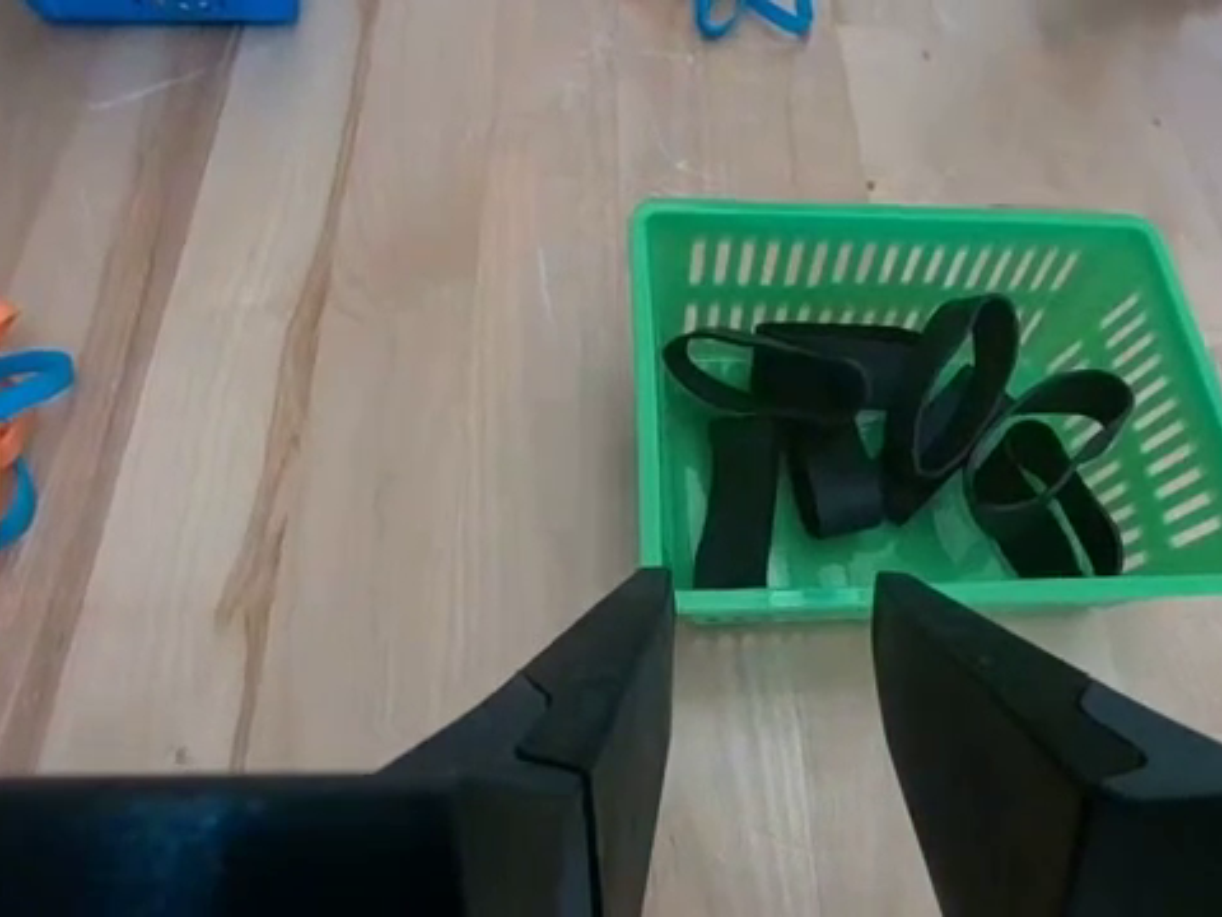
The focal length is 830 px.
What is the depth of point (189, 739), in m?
0.20
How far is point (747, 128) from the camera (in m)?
0.32
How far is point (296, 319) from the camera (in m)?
0.26
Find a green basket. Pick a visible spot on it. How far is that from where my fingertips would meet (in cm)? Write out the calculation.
Where the fingertips would meet: pixel (781, 603), depth ≈ 10.9 cm
Green basket: pixel (742, 266), depth ≈ 23.6 cm
Forward = object depth - fingertip depth = 23.6 - 10.9 = 12.7 cm
Right of the fingertips ≈ 0.1 cm
Down from the fingertips ≈ -7.5 cm
Distance = √(forward² + right² + down²) = √(12.7² + 0.1² + (-7.5)²) = 14.7 cm
